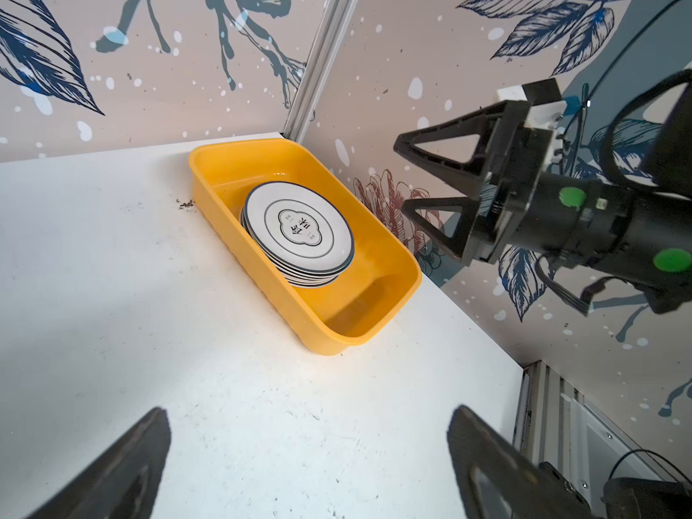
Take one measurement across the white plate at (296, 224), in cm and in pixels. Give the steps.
Actual size ≈ 17.8 cm
Opposite edges: (246, 200), (352, 255)
Apparent size = √((352 - 246)² + (255 - 200)²) = 119 px
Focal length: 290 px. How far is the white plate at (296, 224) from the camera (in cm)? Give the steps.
Depth = focal length · actual size / apparent size = 290 · 17.8 / 119 = 43.4 cm
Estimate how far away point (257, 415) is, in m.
0.309
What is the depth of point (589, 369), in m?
0.533
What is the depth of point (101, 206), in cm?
39.0
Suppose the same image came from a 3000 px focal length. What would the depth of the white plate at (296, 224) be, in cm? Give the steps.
Depth = focal length · actual size / apparent size = 3000 · 17.8 / 119 = 448.7 cm
